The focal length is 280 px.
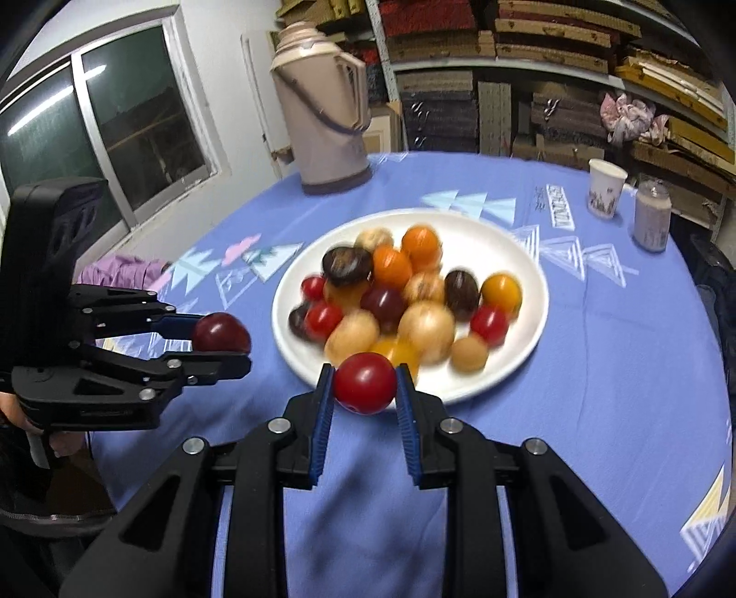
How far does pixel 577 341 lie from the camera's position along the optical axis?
0.198m

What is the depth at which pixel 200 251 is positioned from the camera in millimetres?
475

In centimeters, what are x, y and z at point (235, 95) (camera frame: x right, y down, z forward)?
(-69.1, -112.4, 110.8)

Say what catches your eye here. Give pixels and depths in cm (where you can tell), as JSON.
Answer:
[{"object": "plum", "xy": [220, 332], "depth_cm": 15.0}, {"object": "dark window", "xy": [106, 120]}]

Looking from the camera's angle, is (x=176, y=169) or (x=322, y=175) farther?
(x=176, y=169)

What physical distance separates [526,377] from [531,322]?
0.144 ft

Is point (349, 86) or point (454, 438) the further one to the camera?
point (349, 86)

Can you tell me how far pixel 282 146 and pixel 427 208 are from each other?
1455 millimetres

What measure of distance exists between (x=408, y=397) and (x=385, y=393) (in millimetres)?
16

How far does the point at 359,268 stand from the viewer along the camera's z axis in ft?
0.770

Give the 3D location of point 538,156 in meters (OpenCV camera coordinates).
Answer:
(0.810, -0.680, 0.995)

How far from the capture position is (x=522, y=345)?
18.4cm

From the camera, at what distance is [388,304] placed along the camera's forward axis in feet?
0.737

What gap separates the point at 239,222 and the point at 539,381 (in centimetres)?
57.6

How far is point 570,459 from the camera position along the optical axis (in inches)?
5.26

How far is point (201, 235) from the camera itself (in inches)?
48.77

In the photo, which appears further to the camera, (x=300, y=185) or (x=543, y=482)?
(x=300, y=185)

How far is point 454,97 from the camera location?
40.85 inches
